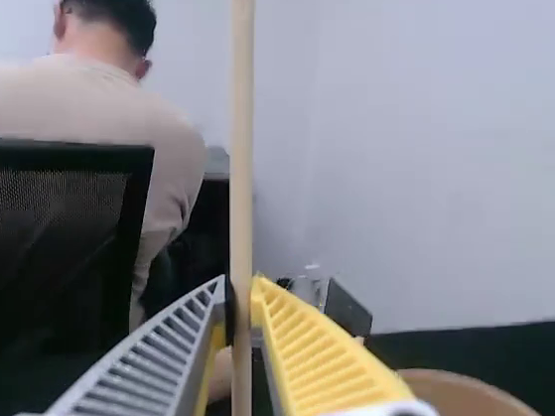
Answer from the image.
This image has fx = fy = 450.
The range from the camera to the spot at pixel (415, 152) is 100 centimeters.
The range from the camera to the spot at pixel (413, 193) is 100 centimeters.
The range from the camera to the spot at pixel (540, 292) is 76 centimeters.
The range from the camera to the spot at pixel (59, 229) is 54 centimeters.
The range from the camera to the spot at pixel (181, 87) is 150 centimeters.
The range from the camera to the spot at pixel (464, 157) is 88 centimeters.
